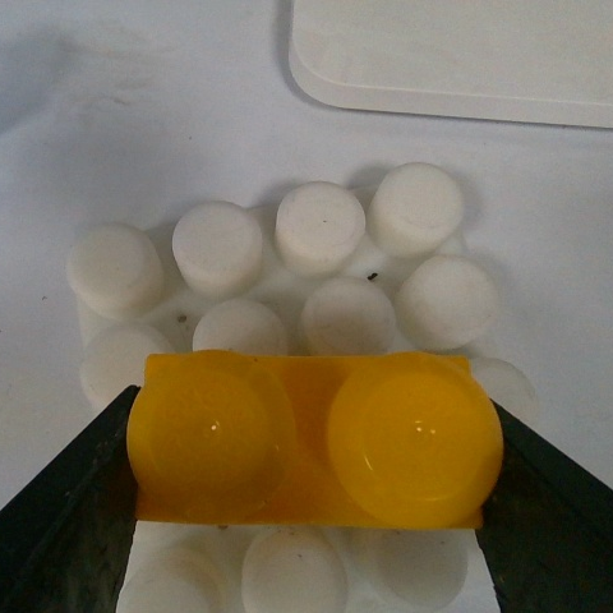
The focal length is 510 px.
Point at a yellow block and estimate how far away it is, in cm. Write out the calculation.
Pixel: (383, 441)
Edge pixels: (128, 438), (502, 441)
Span in pixels = sqrt((502 - 128)**2 + (441 - 438)**2) = 374 px
Actual span ~ 5.7 cm
Depth = focal length * actual span / span in pixels = 510 * 5.7 / 374 = 7.8 cm
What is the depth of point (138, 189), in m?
0.18
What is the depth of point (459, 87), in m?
0.18
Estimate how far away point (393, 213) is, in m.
0.16
